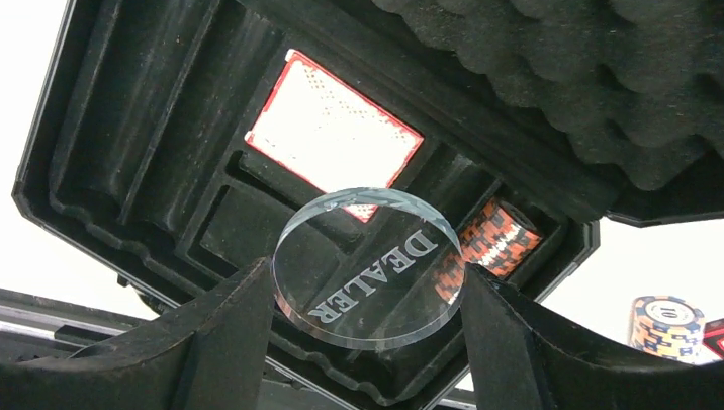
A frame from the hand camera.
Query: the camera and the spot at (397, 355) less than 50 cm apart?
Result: yes
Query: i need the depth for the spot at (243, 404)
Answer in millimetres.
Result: 111 mm from the camera.
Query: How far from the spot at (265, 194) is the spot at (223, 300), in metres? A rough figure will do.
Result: The distance is about 0.20 m.
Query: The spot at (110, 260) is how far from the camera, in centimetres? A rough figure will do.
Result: Estimated at 30 cm.
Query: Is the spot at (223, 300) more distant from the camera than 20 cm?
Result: no
